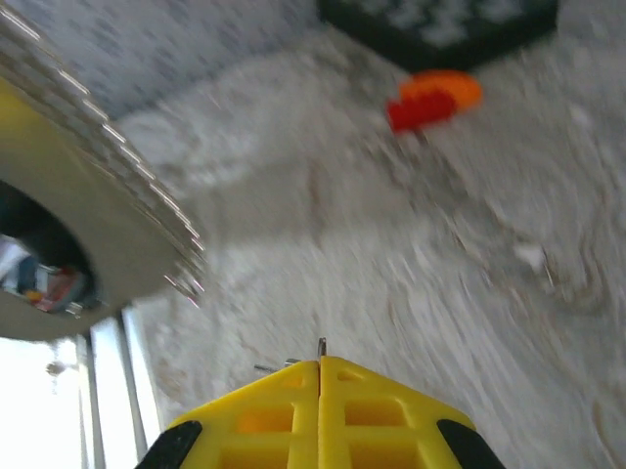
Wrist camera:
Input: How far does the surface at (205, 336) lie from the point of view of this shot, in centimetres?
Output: Maybe 30.3cm.
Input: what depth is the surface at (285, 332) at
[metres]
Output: Around 0.289m.
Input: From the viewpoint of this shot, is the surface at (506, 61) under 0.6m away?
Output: Yes.
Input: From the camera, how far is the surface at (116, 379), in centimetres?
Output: 29.7cm, roughly.
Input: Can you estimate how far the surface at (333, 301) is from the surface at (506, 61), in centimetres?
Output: It comes to 37.3cm.
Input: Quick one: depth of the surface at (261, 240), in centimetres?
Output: I'd say 35.6cm.
